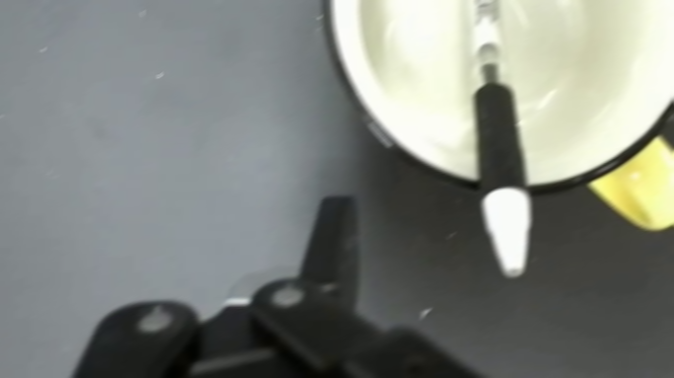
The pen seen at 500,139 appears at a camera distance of 0.171 metres.
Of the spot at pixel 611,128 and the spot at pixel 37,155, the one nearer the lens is the spot at pixel 611,128.
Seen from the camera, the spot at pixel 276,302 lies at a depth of 0.116 metres.
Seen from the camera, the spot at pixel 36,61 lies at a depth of 0.267 metres.
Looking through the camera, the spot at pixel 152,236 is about 0.273 metres away.
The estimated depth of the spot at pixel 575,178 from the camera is 0.177 metres.
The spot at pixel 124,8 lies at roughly 0.264 metres from the camera.
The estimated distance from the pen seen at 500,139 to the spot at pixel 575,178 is 0.023 metres.
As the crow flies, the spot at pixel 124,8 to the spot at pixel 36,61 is 0.035 metres.
